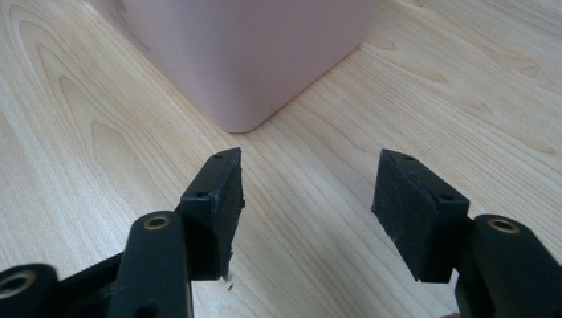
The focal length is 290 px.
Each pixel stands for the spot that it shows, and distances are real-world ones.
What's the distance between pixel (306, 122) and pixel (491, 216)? 0.148 m
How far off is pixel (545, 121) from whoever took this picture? 0.208 m
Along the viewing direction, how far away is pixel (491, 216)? 0.069 m
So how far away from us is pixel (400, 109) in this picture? 0.214 m
